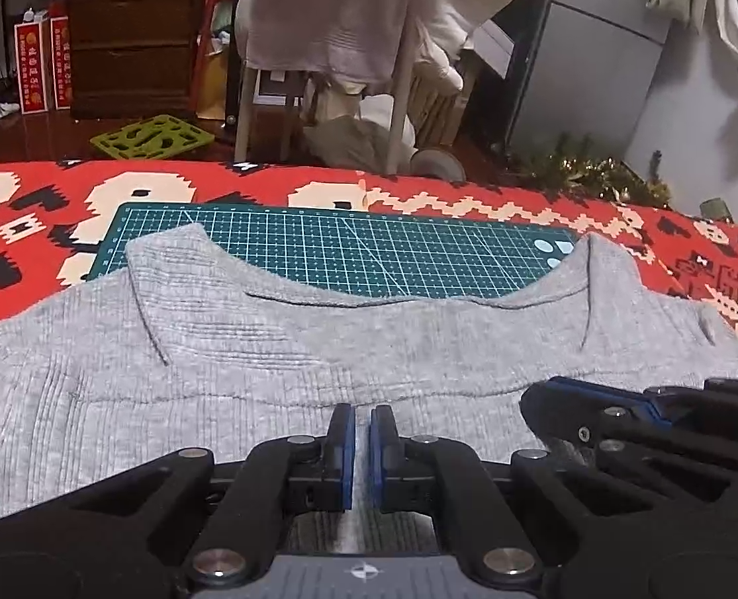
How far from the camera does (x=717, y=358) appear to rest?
9.25 inches

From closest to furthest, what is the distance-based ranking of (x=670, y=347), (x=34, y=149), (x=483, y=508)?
1. (x=483, y=508)
2. (x=670, y=347)
3. (x=34, y=149)

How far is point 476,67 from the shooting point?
1.534 meters

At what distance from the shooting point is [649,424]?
12.1 cm

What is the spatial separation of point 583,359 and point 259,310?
14.6 cm

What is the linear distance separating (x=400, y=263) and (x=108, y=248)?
0.515 feet

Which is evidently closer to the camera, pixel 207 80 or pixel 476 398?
pixel 476 398

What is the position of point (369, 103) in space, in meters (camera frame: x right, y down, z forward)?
(0.001, -0.650, 1.545)

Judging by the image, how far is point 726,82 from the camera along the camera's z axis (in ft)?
3.931

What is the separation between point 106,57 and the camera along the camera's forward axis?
1.391 meters

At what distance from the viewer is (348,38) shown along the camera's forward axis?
82.7 centimetres

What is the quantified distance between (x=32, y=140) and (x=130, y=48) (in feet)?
1.529

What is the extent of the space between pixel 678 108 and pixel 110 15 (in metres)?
2.025

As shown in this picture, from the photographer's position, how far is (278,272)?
0.791ft

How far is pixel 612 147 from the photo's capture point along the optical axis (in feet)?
5.464

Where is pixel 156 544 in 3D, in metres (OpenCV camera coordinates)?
(-0.032, 0.037, 0.062)

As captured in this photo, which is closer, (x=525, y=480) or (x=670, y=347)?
(x=525, y=480)

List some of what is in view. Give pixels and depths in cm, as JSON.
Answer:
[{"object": "green cutting mat", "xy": [367, 246], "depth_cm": 27.2}]
